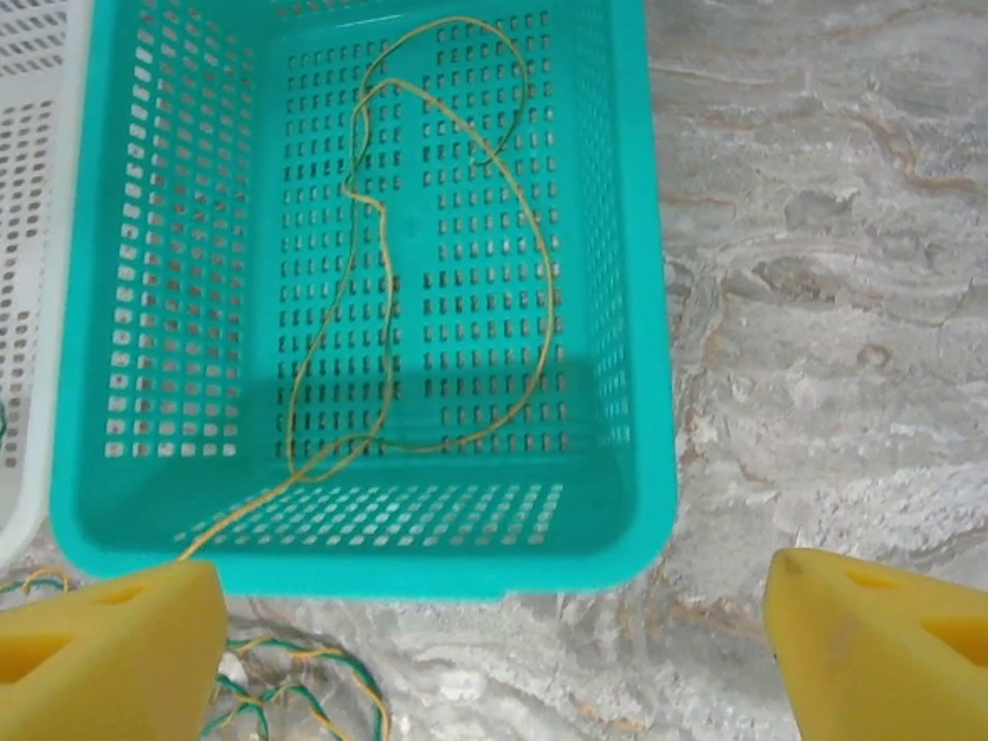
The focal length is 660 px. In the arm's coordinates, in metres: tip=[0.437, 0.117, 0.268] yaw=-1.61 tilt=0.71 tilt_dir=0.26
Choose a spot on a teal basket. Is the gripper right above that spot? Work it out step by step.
Teal basket: at (236, 42)
Going straight down, the gripper lands at: (596, 527)
Gap right in the image ≈ -0.202 m
Gap up in the image ≈ 0.279 m
Image right, in the arm's axes = (cos(yaw), sin(yaw)) = (cos(-1.61), sin(-1.61)) = (-0.039, -0.999)
Image up, in the arm's axes = (-sin(yaw), cos(yaw)) = (0.999, -0.039)
Move = gap right × image right + gap up × image up = -0.202 × (-0.039, -0.999) + 0.279 × (0.999, -0.039) = (0.287, 0.191) m
New position = tip + move = (0.437, 0.117) + (0.287, 0.191) = (0.724, 0.308) m
Length of the move = √(0.287² + 0.191²) = 0.345 m
Lined up (within 0.02 m)? 0.345 ≥ 0.02, so no
